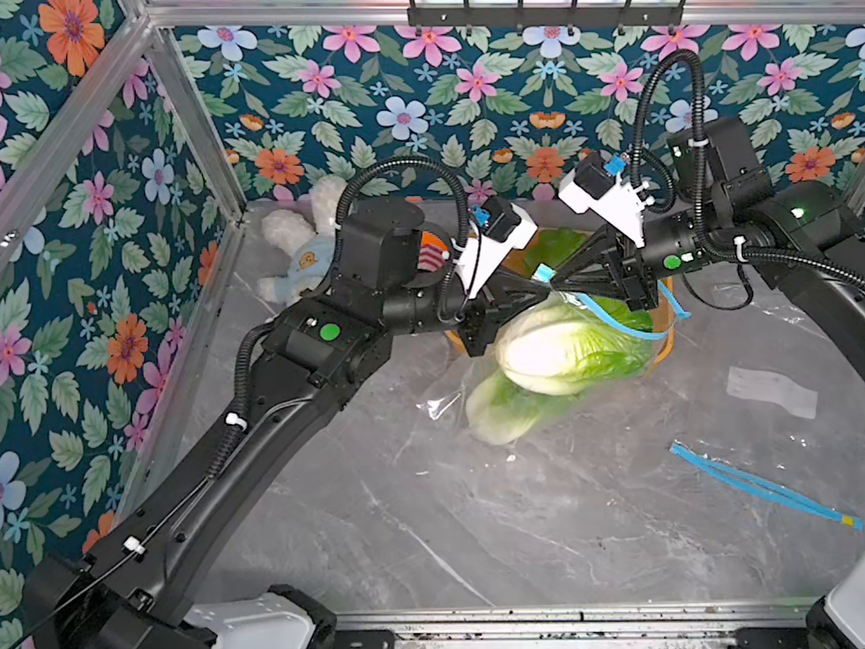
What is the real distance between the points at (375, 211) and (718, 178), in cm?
29.5
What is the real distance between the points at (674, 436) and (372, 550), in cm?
44.5
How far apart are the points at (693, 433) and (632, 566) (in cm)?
21.1
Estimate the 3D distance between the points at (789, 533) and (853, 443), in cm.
18.2
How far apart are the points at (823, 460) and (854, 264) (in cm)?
54.2
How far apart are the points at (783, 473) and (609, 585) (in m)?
0.290
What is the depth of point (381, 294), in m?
0.537
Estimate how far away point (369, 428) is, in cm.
94.8
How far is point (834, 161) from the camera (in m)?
1.193
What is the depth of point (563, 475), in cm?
90.3
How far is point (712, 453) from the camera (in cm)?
89.3
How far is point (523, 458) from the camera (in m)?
0.916
